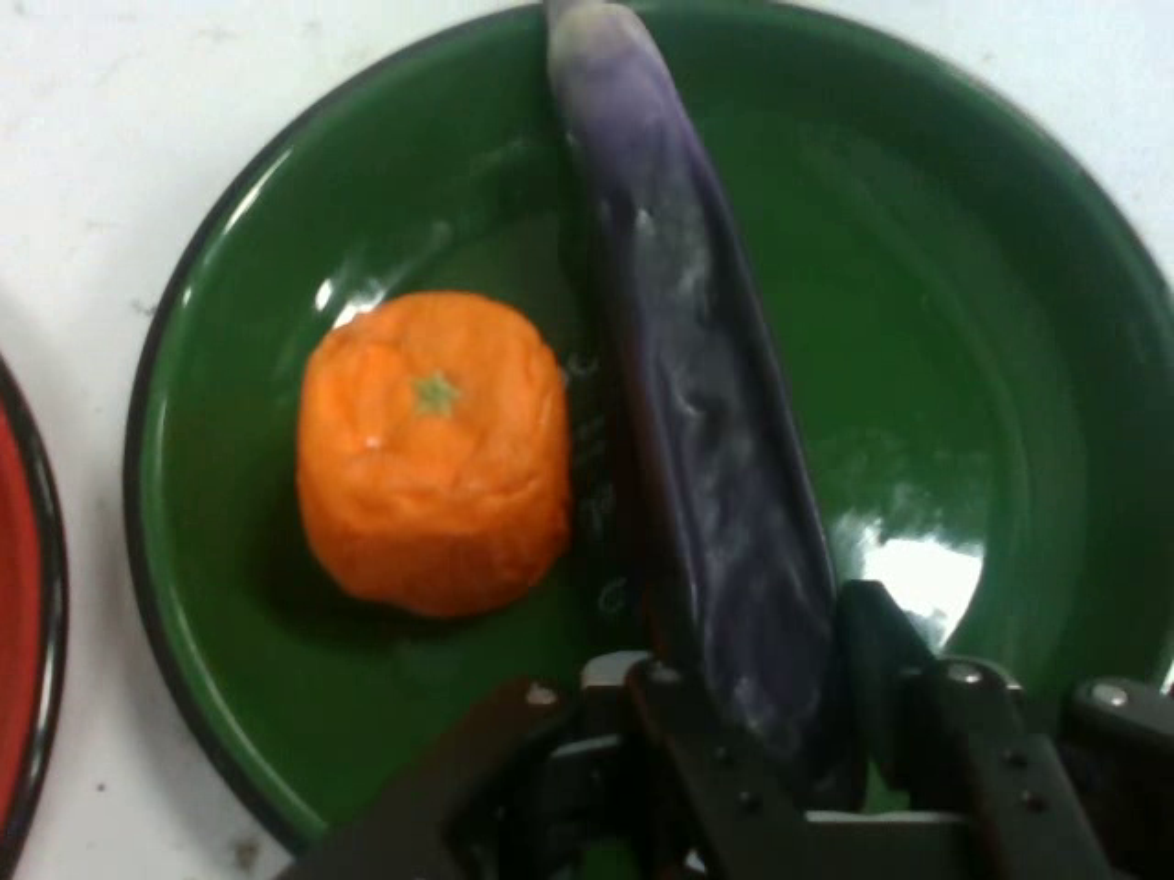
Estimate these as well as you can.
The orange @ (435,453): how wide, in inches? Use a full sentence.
The physical width of the orange @ (435,453) comes out to 2.0 inches.

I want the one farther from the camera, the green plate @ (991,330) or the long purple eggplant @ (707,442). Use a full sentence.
Between the green plate @ (991,330) and the long purple eggplant @ (707,442), the greater distance from the camera belongs to the green plate.

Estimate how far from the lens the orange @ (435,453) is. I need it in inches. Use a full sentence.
The camera is separated from the orange @ (435,453) by 7.8 inches.

